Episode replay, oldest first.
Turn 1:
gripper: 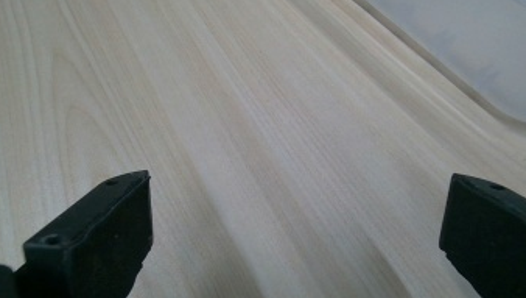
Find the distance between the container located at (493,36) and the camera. Looks like 12.8 centimeters.
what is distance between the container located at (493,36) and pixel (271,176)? Somewhere around 10.0 centimeters.
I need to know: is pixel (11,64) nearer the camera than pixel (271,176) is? No.
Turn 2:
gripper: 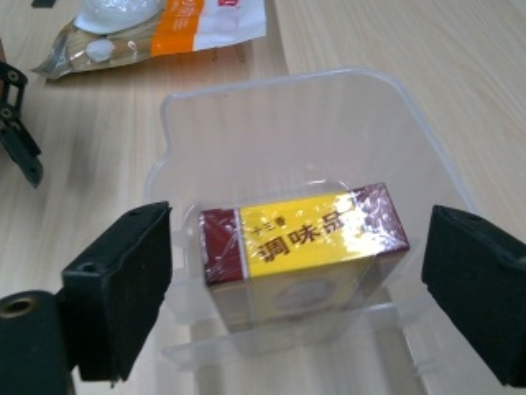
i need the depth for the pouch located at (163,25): Roughly 31.7 centimeters from the viewpoint.
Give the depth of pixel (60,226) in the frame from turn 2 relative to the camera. The camera is 24.6 centimeters from pixel (60,226) in the frame from turn 2.
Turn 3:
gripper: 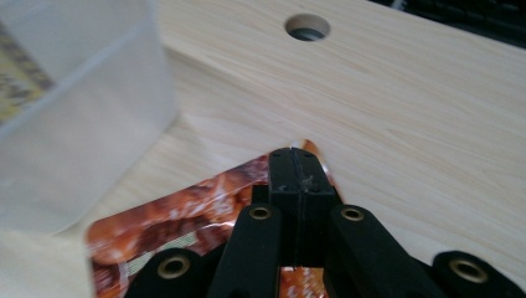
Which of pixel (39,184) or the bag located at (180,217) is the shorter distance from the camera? That would be pixel (39,184).
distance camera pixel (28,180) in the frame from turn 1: That's 14.3 centimeters.
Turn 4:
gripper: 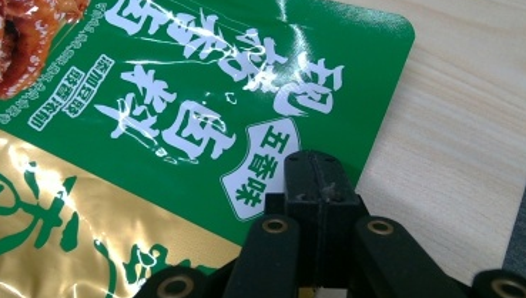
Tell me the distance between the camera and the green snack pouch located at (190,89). Depth: 13.9 centimeters.
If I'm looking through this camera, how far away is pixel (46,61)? The camera is 14.5 centimeters from pixel (46,61).
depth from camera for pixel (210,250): Approximately 11.7 centimeters.
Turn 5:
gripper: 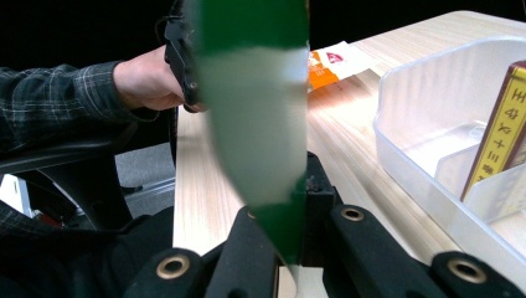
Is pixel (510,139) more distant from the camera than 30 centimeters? No.
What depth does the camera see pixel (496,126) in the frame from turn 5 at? Somewhere near 16.9 centimeters.
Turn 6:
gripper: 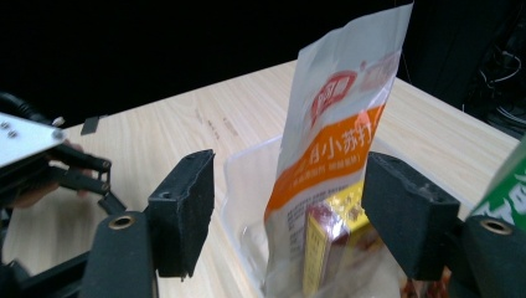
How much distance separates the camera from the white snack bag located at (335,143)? I'd estimate 17.0 centimeters.
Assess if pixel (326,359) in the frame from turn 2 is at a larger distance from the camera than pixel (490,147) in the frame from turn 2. No.
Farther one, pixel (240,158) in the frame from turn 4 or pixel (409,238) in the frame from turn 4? Pixel (240,158) in the frame from turn 4 is farther.
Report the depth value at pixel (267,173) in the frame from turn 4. It's 12.6 centimeters away.
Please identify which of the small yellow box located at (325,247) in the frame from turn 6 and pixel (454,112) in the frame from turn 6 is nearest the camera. Should be the small yellow box located at (325,247) in the frame from turn 6.
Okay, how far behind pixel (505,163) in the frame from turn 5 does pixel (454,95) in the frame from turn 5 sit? Around 10.3 centimeters deeper.
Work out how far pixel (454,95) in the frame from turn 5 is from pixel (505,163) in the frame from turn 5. Roughly 12.8 centimeters.
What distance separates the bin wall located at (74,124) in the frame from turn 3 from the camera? The camera is 13.4 centimeters from the bin wall located at (74,124) in the frame from turn 3.
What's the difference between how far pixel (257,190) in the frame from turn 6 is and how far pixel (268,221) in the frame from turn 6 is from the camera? Pixel (257,190) in the frame from turn 6 is farther by 10.7 centimeters.
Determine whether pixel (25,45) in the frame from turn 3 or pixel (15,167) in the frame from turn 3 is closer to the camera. The closer one is pixel (15,167) in the frame from turn 3.
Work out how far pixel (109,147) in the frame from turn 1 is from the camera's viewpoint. I'd say 15.0 centimeters.
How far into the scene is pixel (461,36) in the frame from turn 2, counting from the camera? I'd say 35.5 centimeters.
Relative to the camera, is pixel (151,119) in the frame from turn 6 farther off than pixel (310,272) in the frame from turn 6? Yes.
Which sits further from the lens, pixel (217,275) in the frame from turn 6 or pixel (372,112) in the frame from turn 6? That's pixel (217,275) in the frame from turn 6.
